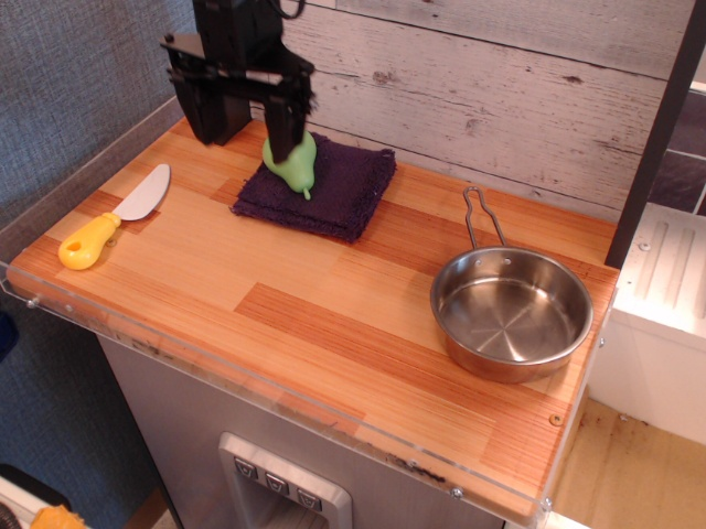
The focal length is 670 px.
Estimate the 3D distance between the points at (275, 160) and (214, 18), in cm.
9.1
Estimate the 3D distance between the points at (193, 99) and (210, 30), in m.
0.053
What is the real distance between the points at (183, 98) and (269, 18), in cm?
7.4
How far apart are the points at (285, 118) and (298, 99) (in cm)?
1.3
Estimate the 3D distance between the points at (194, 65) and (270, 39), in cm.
5.1
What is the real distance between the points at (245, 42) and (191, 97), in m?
0.058
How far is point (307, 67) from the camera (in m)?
0.375
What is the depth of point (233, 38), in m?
0.368
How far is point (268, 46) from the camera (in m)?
0.394
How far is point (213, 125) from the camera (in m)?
0.438
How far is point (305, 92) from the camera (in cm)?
38.3
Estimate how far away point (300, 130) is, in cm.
42.1
